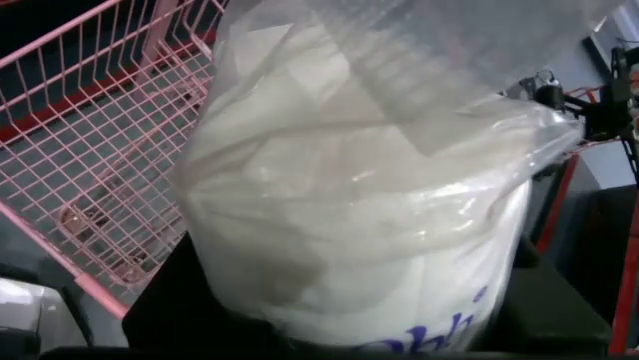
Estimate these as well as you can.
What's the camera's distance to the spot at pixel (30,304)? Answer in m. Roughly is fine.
0.72 metres

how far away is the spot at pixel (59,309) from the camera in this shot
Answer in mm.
771 millimetres

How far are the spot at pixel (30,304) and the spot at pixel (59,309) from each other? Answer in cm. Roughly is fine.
6 centimetres

